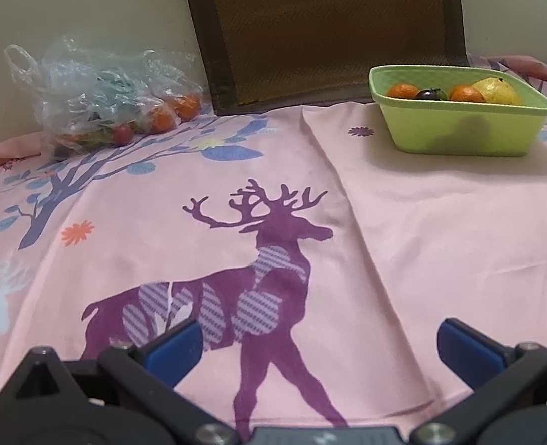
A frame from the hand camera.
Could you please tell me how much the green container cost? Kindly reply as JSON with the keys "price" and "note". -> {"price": null, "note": "The price of the green container can't be told from the photo."}
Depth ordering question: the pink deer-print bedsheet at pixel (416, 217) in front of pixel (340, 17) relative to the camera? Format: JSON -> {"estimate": true}
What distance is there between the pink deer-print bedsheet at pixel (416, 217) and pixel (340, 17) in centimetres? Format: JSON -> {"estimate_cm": 35.6}
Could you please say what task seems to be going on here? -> The gripper seems to be set up for moving fruit or similar items between the clear plastic bag and the green container, though it isn't holding anything yet.
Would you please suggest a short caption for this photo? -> Robot gripper over a deer-print cloth
